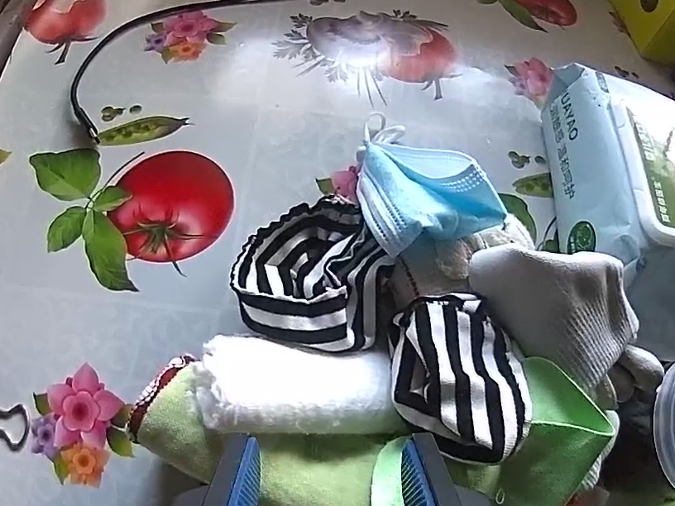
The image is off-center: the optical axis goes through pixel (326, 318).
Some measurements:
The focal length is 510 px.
Write the position of the grey sock relative to the camera as x, y, z, in cm, using the axes x right, y down, z forward.
=> (8.5, -0.9, 17.1)
What is the camera-relative position of the blue face mask, in cm, with the axes x right, y down, z forward?
=> (4.2, -5.1, 20.2)
